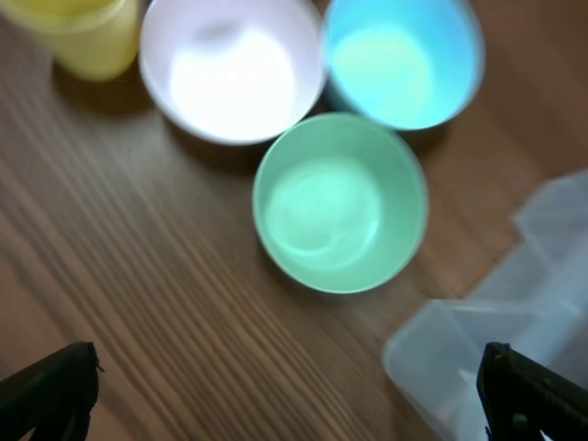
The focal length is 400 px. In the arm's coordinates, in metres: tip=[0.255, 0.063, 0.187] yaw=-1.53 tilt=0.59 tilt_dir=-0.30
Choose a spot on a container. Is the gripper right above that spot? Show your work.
Container: at (577, 300)
Spot straight below the gripper: (231, 293)
Gap right in the image ≈ 0.157 m
Gap up in the image ≈ 0.005 m
Image right, in the arm's axes = (cos(yaw), sin(yaw)) = (cos(-1.53), sin(-1.53)) = (0.041, -0.999)
Image up, in the arm's axes = (-sin(yaw), cos(yaw)) = (0.999, 0.041)
Move = gap right × image right + gap up × image up = 0.157 × (0.041, -0.999) + 0.005 × (0.999, 0.041) = (0.011, -0.157) m
New position = tip + move = (0.255, 0.063) + (0.011, -0.157) = (0.266, -0.094) m
Length of the move = √(0.011² + (-0.157)²) = 0.157 m
Lined up (within 0.02 m)? 0.157 ≥ 0.02, so no
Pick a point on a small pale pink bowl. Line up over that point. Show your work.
Small pale pink bowl: at (232, 50)
Spot straight below the gripper: (231, 293)
Gap right in the image ≈ -0.004 m
Gap up in the image ≈ 0.181 m
Image right, in the arm's axes = (cos(yaw), sin(yaw)) = (cos(-1.53), sin(-1.53)) = (0.041, -0.999)
Image up, in the arm's axes = (-sin(yaw), cos(yaw)) = (0.999, 0.041)
Move = gap right × image right + gap up × image up = -0.004 × (0.041, -0.999) + 0.181 × (0.999, 0.041) = (0.181, 0.011) m
New position = tip + move = (0.255, 0.063) + (0.181, 0.011) = (0.436, 0.074) m
Length of the move = √(0.181² + 0.011²) = 0.181 m
Lined up before moving (within 0.02 m)? 0.181 ≥ 0.02, so no
